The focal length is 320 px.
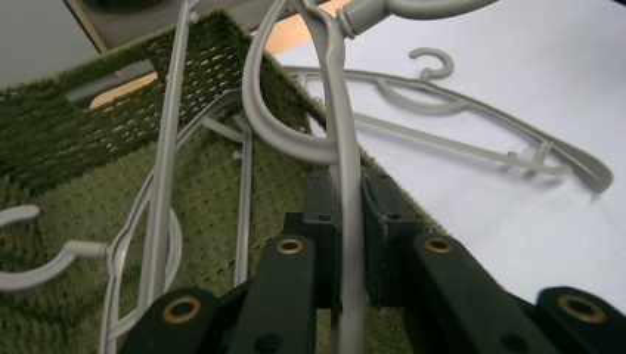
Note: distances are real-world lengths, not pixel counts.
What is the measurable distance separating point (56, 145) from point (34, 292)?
0.139 metres

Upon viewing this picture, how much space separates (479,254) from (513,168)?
4.65 inches

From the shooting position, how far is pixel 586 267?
0.971 feet

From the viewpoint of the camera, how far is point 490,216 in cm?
32.5

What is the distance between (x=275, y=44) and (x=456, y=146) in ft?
0.996

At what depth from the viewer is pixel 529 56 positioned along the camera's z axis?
0.463 m

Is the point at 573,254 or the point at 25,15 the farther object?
the point at 25,15

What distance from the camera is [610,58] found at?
460mm

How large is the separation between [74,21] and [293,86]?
129.6 cm

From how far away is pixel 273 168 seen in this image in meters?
0.346

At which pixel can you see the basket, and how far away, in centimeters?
(67, 139), 31.1 centimeters

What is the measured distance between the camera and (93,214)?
1.040 feet

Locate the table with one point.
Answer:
(523, 254)

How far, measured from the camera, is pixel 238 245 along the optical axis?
294 mm

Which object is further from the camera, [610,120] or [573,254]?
[610,120]

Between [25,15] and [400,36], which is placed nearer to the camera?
[400,36]

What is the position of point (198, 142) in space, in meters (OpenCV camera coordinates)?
(-0.131, -0.040, 0.364)

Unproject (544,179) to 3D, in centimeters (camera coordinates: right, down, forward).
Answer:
(25.3, 0.2, 34.8)

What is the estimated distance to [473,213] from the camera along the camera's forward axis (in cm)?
32.6
